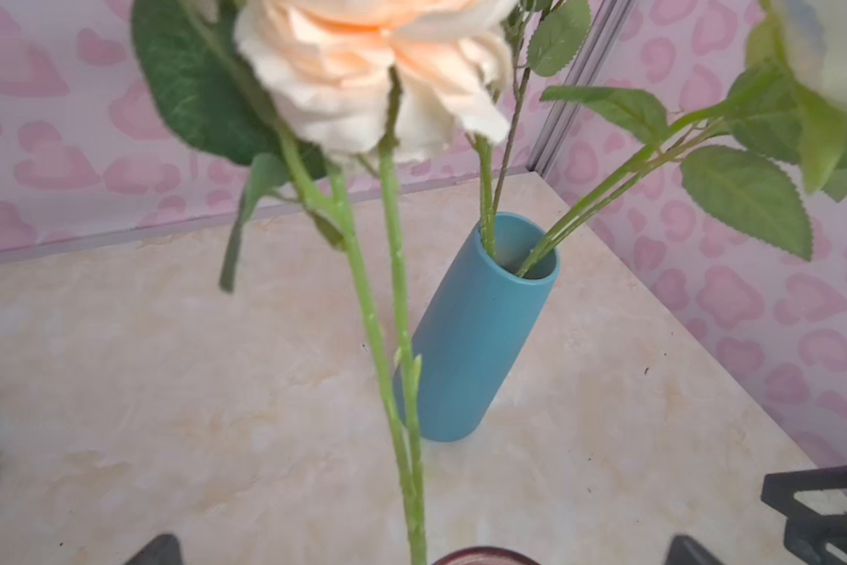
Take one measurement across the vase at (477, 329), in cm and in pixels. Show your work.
Physical span ~ 8.2 cm
Edge pixels: (429, 303), (520, 352)
Apparent span = sqrt((520 - 429)**2 + (352 - 303)**2) = 103 px
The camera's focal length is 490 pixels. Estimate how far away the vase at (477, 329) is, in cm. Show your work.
Depth = focal length * physical span / apparent span = 490 * 8.2 / 103 = 39.0 cm
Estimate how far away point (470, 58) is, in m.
0.096
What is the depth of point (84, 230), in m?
0.546
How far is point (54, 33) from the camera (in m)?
0.416
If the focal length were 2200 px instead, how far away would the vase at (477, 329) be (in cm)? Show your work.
Depth = focal length * physical span / apparent span = 2200 * 8.2 / 103 = 175.1 cm
